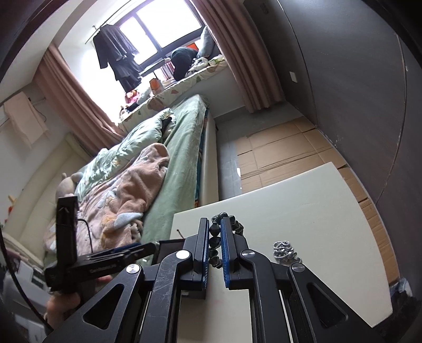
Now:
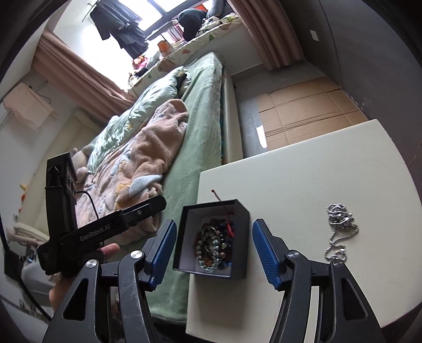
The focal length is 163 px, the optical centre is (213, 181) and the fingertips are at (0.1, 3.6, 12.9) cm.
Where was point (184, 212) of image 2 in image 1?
[158, 245]
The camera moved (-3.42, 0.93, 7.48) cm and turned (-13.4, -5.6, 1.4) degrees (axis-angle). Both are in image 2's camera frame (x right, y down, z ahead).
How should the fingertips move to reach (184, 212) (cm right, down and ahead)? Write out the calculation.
In image 1: (158, 245)
Lens distortion: too large to triangulate
Depth by eye ≈ 28.1 cm
Right of the camera = (x - centre x) * depth / focal length = (184 - 213) * 28.1 / 163 = -5.0 cm
Down from the camera = (y - centre y) * depth / focal length = (212 - 181) * 28.1 / 163 = 5.3 cm
Offset = (right, down, depth) - fingertips = (-5.0, 5.3, 28.1) - (0.1, 3.6, 12.9) = (-5.1, 1.7, 15.2) cm
Between the fingers? no
